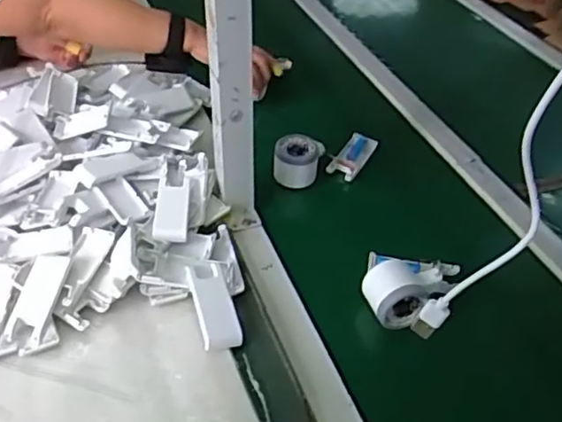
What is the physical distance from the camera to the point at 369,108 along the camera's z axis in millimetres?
1028

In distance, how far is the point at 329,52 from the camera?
46.90 inches

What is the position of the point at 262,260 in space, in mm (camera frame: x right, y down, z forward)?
(-22, 59, 735)

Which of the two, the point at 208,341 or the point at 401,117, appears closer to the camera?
the point at 208,341

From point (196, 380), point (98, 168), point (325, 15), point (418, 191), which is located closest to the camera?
point (196, 380)

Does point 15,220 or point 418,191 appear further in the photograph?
point 418,191

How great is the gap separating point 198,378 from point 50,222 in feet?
0.84

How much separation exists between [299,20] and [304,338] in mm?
798

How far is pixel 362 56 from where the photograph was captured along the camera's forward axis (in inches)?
46.53

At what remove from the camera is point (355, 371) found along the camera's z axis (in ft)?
2.22

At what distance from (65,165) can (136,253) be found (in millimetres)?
176

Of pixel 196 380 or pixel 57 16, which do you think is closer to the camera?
pixel 196 380

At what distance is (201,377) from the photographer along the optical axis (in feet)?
1.96

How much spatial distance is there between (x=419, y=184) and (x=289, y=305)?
31.3 cm

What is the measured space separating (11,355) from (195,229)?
0.778 ft

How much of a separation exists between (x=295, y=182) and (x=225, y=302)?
23.5 centimetres

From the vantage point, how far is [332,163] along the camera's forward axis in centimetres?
86.9

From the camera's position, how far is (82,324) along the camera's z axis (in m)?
0.64

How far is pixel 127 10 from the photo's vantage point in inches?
37.16

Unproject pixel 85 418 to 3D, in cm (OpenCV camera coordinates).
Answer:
(-17.9, 19.0, 56.5)

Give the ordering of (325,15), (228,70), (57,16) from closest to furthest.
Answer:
1. (228,70)
2. (57,16)
3. (325,15)

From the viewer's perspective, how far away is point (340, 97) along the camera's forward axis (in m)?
1.08

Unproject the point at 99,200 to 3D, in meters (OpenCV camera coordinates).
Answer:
(-0.211, -0.012, 0.719)
